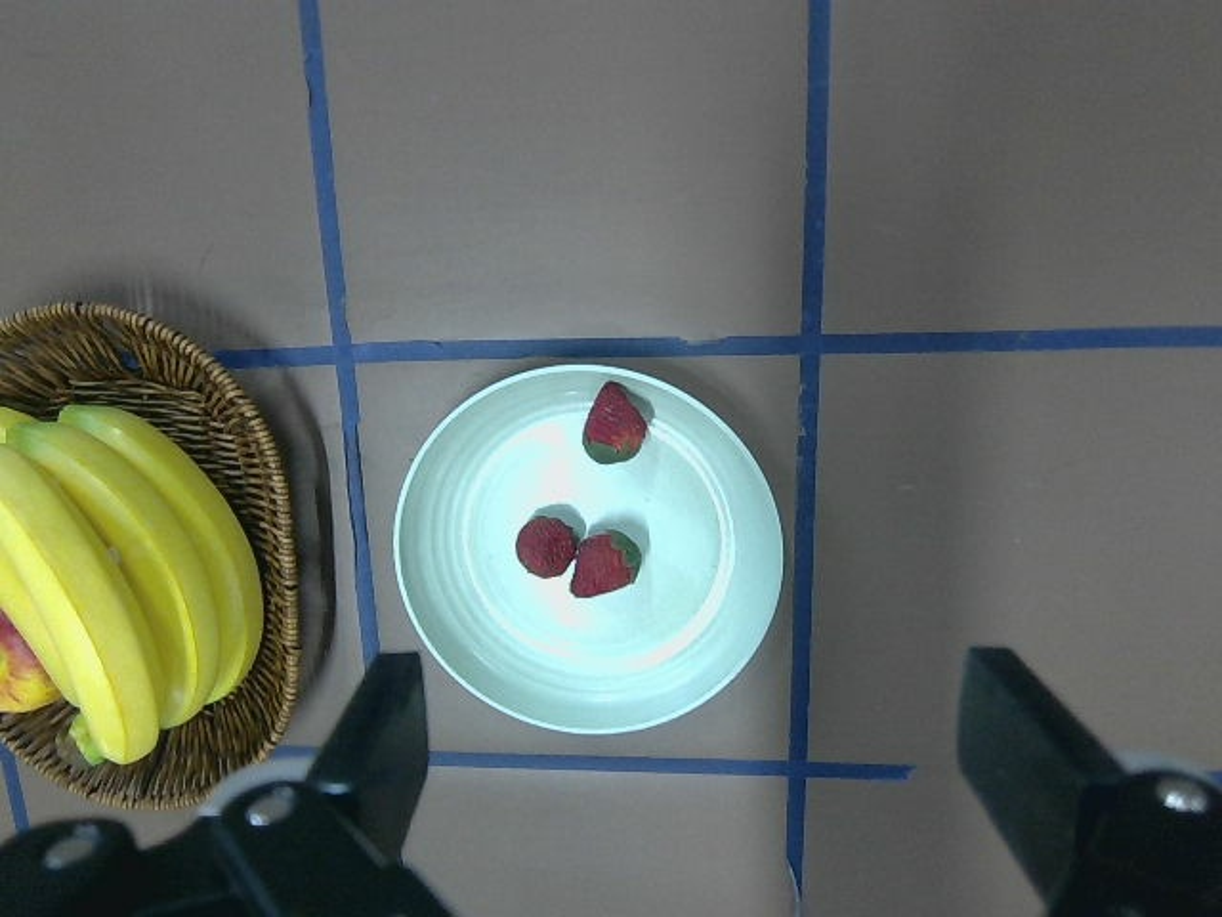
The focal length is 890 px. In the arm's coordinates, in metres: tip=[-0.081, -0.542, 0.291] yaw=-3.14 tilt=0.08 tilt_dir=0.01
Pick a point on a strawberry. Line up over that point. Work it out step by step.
Strawberry: at (613, 434)
Where the gripper would land: (710, 419)
Error right in the image: about -0.046 m
Error up in the image: about -0.006 m
Image right, in the arm's axes = (cos(yaw), sin(yaw)) = (cos(-3.14), sin(-3.14)) = (-1.000, -0.002)
Image up, in the arm's axes = (-sin(yaw), cos(yaw)) = (0.002, -1.000)
Move = error right * image right + error up * image up = -0.046 * (-1.000, -0.002) + (-0.006) * (0.002, -1.000) = (0.046, 0.006) m
New position = tip + move = (-0.081, -0.542) + (0.046, 0.006) = (-0.035, -0.536) m
Distance to move = sqrt(0.046^2 + 0.006^2) = 0.046 m
Lined up before the move (within 0.02 m)? 0.046 >= 0.02, so no
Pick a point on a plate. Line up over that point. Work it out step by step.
Plate: at (634, 658)
Where the gripper would land: (710, 419)
Error right in the image: about -0.040 m
Error up in the image: about -0.132 m
Image right, in the arm's axes = (cos(yaw), sin(yaw)) = (cos(-3.14), sin(-3.14)) = (-1.000, -0.002)
Image up, in the arm's axes = (-sin(yaw), cos(yaw)) = (0.002, -1.000)
Move = error right * image right + error up * image up = -0.040 * (-1.000, -0.002) + (-0.132) * (0.002, -1.000) = (0.040, 0.132) m
New position = tip + move = (-0.081, -0.542) + (0.040, 0.132) = (-0.041, -0.410) m
Distance to move = sqrt(0.040^2 + 0.132^2) = 0.138 m
Lined up before the move (within 0.02 m)? 0.138 >= 0.02, so no
